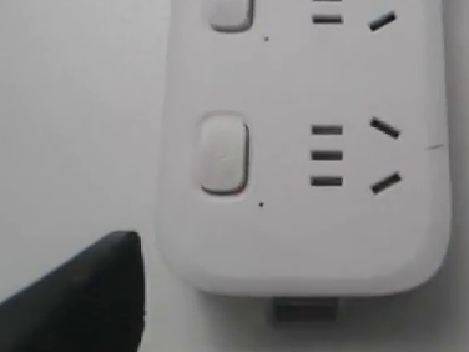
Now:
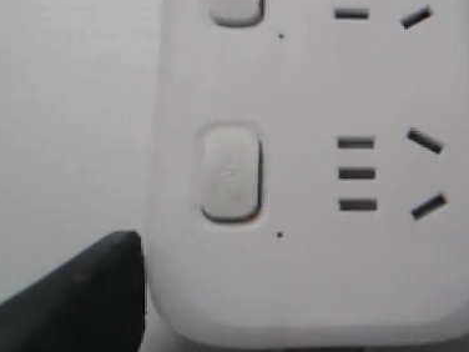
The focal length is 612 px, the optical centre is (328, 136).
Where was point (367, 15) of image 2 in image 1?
[340, 20]
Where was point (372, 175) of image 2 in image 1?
[339, 156]
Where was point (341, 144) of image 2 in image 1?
[314, 130]
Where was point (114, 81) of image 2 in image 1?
[134, 76]
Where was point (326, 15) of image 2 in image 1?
[305, 21]
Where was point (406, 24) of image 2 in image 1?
[373, 27]
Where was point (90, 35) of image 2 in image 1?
[115, 37]
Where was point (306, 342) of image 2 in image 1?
[282, 291]
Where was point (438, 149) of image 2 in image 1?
[396, 134]
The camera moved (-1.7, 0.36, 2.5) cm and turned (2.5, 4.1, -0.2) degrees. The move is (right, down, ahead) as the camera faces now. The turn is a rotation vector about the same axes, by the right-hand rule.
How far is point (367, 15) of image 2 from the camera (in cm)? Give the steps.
In image 1: (340, 20)
Lens distortion: small
Corrected for the turn = (340, 20) rotated by (-2.5, -4.1, 0.2) degrees = (297, 47)
Shift in x = 297 - 367 = -70 px
Pixels from centre = 297 - 328 = -31 px
Depth = (focal length * move right - pixels from centre * move ahead) / shift = (612 * (-1.7) - (-31) * 2.5) / (-70) = (-1040.4 - (-77.5)) / (-70) = -962.9 / (-70) = 13.8 cm
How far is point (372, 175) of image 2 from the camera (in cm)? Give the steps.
In image 1: (339, 156)
Lens distortion: small
Corrected for the turn = (339, 156) rotated by (-2.5, -4.1, 0.2) degrees = (295, 183)
Shift in x = 295 - 372 = -77 px
Pixels from centre = 295 - 328 = -33 px
Depth = (focal length * move right - pixels from centre * move ahead) / shift = (612 * (-1.7) - (-33) * 2.5) / (-77) = (-1040.4 - (-82.5)) / (-77) = -957.9 / (-77) = 12.4 cm
